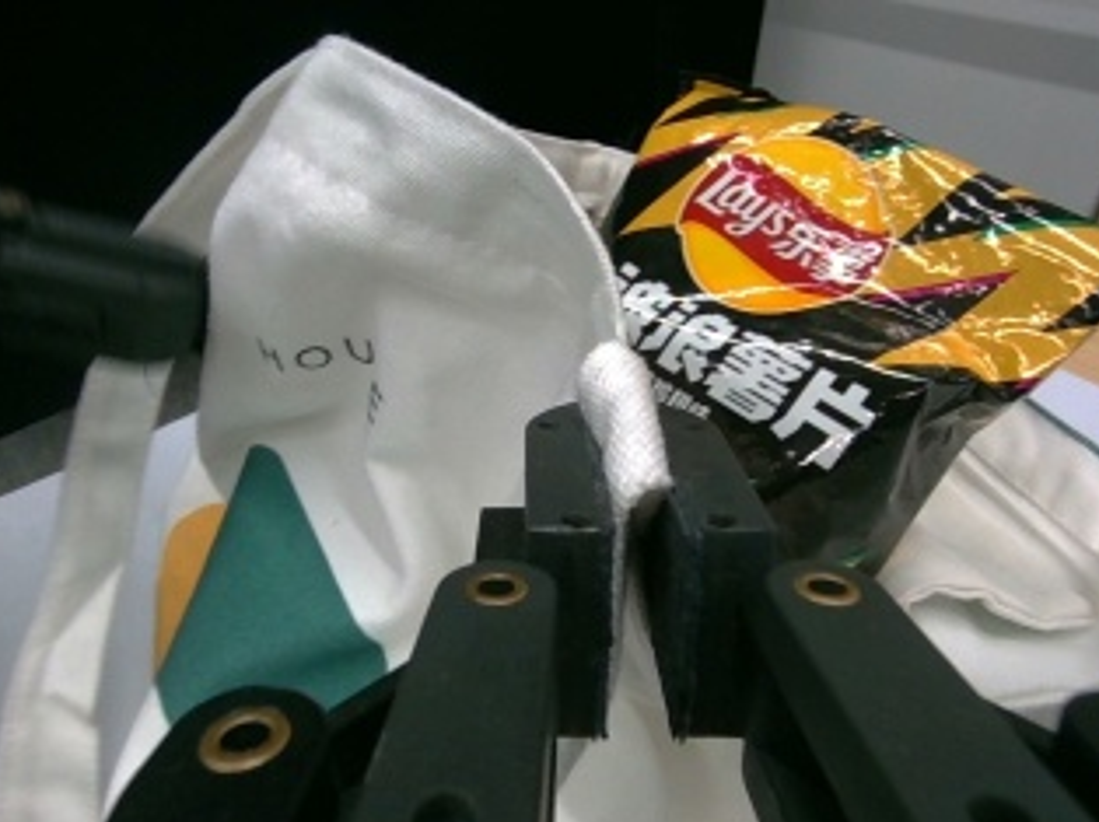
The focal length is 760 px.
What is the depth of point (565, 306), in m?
0.164
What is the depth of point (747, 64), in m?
1.415
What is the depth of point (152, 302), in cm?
17.5
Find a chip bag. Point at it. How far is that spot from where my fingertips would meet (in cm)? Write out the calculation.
Where the fingertips would meet: at (607, 477), depth ~ 11.2 cm
Chip bag: at (866, 288), depth ~ 19.9 cm
Forward = object depth - fingertip depth = 19.9 - 11.2 = 8.7 cm
Right of the fingertips ~ 7.5 cm
Down from the fingertips ~ -4.3 cm
Total distance = sqrt(forward**2 + right**2 + down**2) = sqrt(8.7**2 + 7.5**2 + (-4.3)**2) = 12.3 cm
